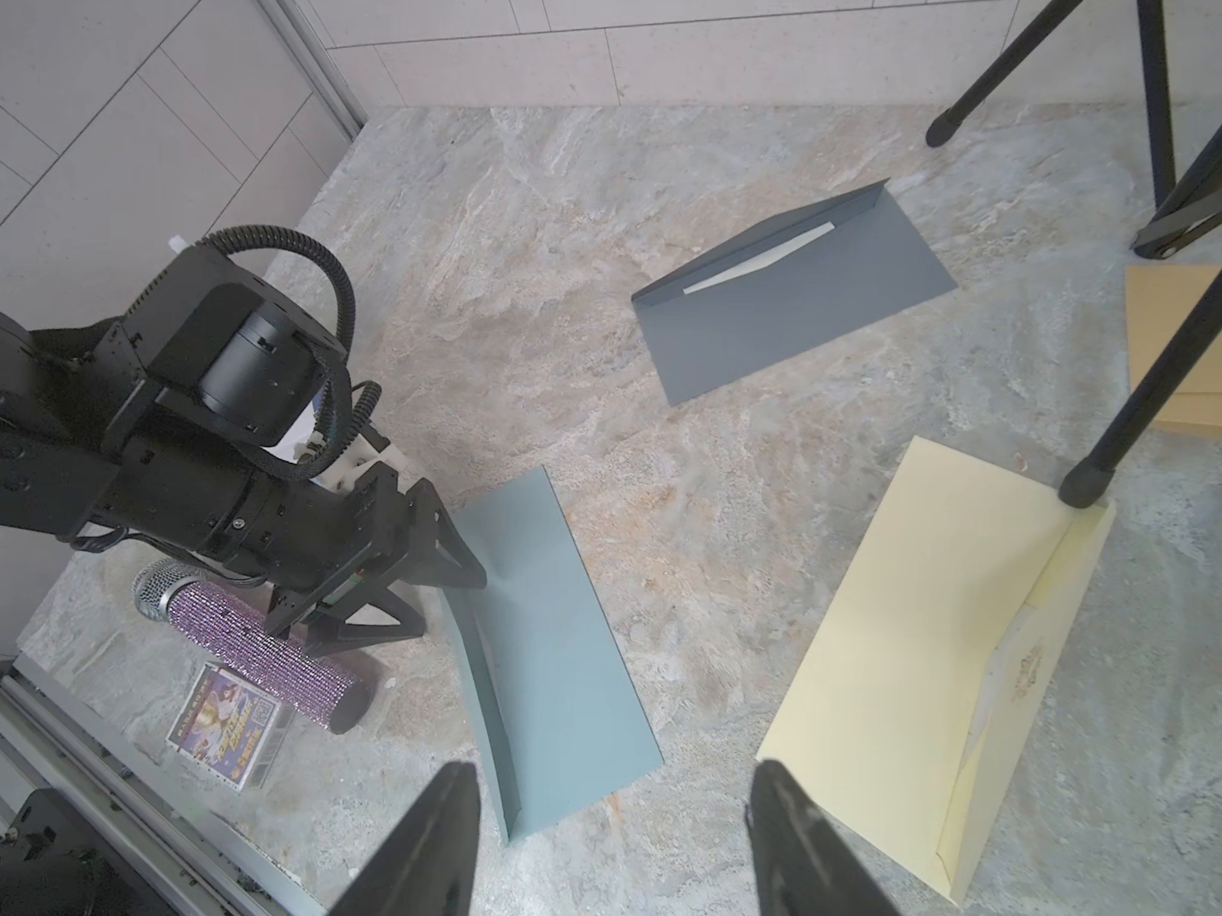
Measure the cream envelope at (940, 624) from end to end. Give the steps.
Actual span ≈ 22.1 cm
Endpoints: (857, 833), (1003, 469)
Span in pixels = sqrt((1003 - 857)^2 + (833 - 469)^2) = 392 px
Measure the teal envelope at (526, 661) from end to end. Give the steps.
Actual span ≈ 22.3 cm
Endpoints: (463, 507), (585, 806)
Span in pixels = sqrt((585 - 463)^2 + (806 - 507)^2) = 323 px
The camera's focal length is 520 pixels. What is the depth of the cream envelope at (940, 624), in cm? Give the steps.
Depth = focal length * actual span / span in pixels = 520 * 22.1 / 392 = 29.3 cm
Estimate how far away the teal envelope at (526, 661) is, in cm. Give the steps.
Depth = focal length * actual span / span in pixels = 520 * 22.3 / 323 = 35.9 cm
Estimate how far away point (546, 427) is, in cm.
43.8
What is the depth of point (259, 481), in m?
0.26
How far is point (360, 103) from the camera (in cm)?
70.4
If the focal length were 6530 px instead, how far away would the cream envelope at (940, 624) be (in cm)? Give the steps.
Depth = focal length * actual span / span in pixels = 6530 * 22.1 / 392 = 368.1 cm
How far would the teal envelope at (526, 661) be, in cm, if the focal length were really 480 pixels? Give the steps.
Depth = focal length * actual span / span in pixels = 480 * 22.3 / 323 = 33.1 cm
